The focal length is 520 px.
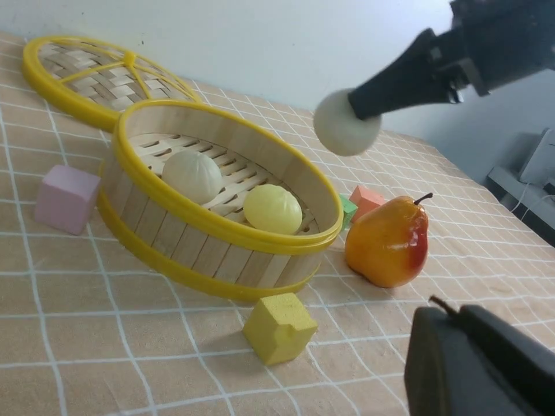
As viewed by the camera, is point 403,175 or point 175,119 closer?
point 175,119

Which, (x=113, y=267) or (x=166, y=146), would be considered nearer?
(x=113, y=267)

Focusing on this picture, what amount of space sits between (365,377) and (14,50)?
1.726ft

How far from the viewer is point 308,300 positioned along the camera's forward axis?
0.466 meters

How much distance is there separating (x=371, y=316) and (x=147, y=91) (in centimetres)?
35.3

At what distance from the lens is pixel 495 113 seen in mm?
1249

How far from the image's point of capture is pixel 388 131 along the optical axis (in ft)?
3.759

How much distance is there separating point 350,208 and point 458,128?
0.739m

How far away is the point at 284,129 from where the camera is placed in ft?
2.696

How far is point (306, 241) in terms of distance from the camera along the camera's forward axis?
41.8 cm

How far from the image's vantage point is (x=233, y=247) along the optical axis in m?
0.388

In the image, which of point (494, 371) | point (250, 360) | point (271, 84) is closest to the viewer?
point (494, 371)

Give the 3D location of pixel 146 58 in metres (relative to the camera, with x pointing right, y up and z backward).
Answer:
(-0.181, 0.207, -0.716)

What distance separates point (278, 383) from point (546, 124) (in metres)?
1.254

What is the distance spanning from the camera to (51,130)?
0.495 m

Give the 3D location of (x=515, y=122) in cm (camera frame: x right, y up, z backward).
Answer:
(57.5, 20.6, -130.6)

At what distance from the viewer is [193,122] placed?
1.809 ft

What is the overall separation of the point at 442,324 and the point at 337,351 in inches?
13.29

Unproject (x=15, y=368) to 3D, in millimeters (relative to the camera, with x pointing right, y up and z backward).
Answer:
(-143, -87, -277)

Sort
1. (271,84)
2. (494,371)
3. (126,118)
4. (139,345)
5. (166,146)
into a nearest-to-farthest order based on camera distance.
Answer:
(494,371), (139,345), (126,118), (166,146), (271,84)

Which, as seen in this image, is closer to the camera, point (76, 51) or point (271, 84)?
point (76, 51)

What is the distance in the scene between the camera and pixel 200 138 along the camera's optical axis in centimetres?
56.5

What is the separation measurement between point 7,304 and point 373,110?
28.4 cm
